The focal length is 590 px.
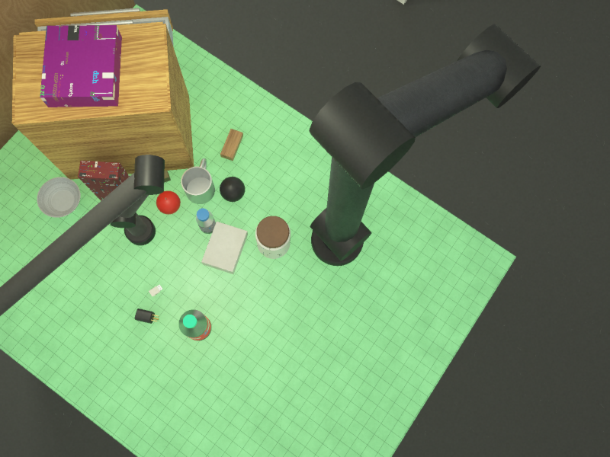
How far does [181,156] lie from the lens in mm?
1494

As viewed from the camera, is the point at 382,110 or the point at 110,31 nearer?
the point at 382,110

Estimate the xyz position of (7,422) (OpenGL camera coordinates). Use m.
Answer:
(-1.109, -0.723, -2.179)

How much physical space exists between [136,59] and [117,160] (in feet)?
0.957

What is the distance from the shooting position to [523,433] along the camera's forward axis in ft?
7.331

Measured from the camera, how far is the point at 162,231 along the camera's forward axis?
152.9cm

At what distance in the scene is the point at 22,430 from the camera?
217.4 cm

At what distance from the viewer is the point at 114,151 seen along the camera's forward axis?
142.2 centimetres

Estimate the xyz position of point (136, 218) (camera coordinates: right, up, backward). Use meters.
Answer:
(-0.400, 0.024, -1.392)

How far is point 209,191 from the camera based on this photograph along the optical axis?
1.502m

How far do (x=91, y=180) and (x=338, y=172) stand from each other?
2.385 feet

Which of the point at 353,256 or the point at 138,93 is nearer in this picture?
the point at 138,93

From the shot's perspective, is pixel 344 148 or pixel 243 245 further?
pixel 243 245

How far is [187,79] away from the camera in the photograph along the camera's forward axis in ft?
5.406

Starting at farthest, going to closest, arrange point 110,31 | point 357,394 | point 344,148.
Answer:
point 357,394
point 110,31
point 344,148

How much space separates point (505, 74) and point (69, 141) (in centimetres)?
94.6

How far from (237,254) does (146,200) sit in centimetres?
29.4

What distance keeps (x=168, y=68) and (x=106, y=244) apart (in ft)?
1.651

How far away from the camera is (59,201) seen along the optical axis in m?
1.537

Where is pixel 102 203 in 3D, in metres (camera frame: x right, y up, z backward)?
(-0.390, 0.048, -1.127)

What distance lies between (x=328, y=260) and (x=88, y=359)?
2.103 feet

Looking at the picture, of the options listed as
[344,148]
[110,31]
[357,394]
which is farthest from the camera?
[357,394]

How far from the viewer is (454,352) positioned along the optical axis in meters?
1.474
